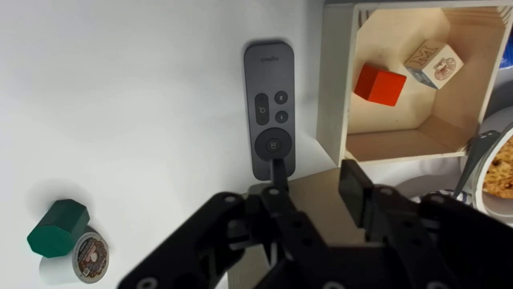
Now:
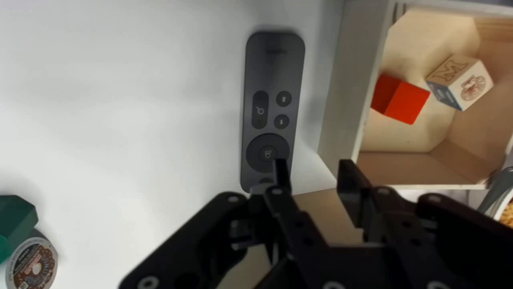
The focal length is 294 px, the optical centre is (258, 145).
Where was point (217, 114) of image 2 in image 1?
[226, 115]
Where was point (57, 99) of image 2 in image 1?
[96, 118]
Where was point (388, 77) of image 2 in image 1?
[369, 67]
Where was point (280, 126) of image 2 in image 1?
[281, 120]
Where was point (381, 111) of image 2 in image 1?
[365, 97]
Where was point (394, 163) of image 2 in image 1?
[384, 141]
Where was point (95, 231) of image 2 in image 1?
[136, 224]
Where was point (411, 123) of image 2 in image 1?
[393, 105]
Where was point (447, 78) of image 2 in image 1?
[421, 62]
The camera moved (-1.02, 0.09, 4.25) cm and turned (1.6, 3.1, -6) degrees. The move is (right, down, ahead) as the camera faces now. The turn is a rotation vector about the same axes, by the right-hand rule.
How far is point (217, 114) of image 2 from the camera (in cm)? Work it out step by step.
In image 1: (226, 115)
Lens distortion: small
With the camera's turn undone = (226, 115) rotated by (-1.6, -3.1, 6) degrees = (213, 119)
Shift in y = 119 - 114 = 5 px, too small to triangulate
Depth by eye ≈ 24.2 cm
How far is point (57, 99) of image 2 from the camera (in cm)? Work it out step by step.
In image 1: (96, 118)
Lens distortion: small
With the camera's turn undone = (96, 118) rotated by (-1.6, -3.1, 6) degrees = (79, 107)
Shift in x = 79 - 57 = 22 px
Pixels from centre = 79 - 258 = -179 px
Depth = (focal length * move right - pixels from centre * move ahead) / shift = (294 * (-1.02) - (-179) * 4.25) / 22 = (-299.88 - (-760.75)) / 22 = 460.87 / 22 = 20.9 cm
